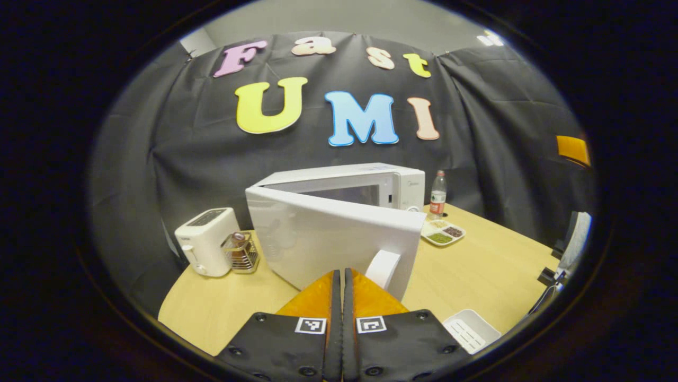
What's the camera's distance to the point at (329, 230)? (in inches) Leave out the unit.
7.1

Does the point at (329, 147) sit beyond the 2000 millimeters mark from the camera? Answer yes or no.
No.

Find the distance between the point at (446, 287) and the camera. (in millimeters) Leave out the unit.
285

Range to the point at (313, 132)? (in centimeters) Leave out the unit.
71.5

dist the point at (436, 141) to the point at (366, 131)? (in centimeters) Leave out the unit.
46.5

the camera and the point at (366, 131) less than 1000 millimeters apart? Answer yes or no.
Yes.

